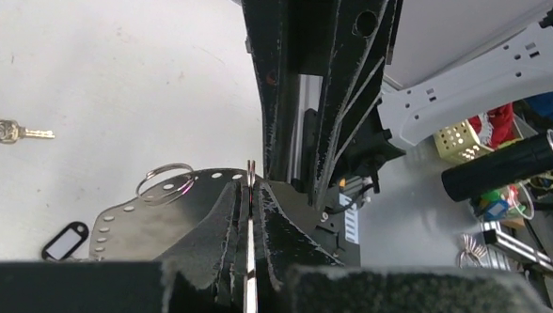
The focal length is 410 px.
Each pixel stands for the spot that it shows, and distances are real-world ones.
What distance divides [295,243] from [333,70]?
0.093m

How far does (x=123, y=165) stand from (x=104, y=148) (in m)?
0.027

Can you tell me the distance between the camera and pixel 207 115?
538 millimetres

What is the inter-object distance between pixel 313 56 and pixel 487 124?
0.871m

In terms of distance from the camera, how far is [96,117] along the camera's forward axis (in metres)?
0.438

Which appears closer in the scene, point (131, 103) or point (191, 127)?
point (131, 103)

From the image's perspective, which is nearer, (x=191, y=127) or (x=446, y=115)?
(x=446, y=115)

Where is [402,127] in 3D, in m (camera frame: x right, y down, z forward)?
(0.153, -0.036, 0.504)

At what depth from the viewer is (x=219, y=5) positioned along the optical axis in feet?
2.106

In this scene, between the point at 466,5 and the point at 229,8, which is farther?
the point at 466,5

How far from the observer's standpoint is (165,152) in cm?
47.5

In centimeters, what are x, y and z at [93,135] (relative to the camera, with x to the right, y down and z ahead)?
(-19.7, -2.2, 42.7)

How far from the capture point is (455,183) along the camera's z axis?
0.827 meters

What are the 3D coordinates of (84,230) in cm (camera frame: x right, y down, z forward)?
(-18.4, 7.1, 38.3)

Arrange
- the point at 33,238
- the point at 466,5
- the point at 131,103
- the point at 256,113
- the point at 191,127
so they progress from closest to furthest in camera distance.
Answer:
the point at 33,238
the point at 131,103
the point at 191,127
the point at 256,113
the point at 466,5

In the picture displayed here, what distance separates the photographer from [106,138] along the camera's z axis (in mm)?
435

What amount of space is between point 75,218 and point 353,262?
1.242 ft

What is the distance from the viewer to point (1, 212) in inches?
13.67

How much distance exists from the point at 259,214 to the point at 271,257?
0.094ft

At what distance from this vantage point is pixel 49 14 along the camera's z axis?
44.8cm

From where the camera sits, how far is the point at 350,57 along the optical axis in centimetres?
16.1

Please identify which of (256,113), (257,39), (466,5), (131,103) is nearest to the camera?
(257,39)

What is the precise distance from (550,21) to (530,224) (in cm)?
320.6
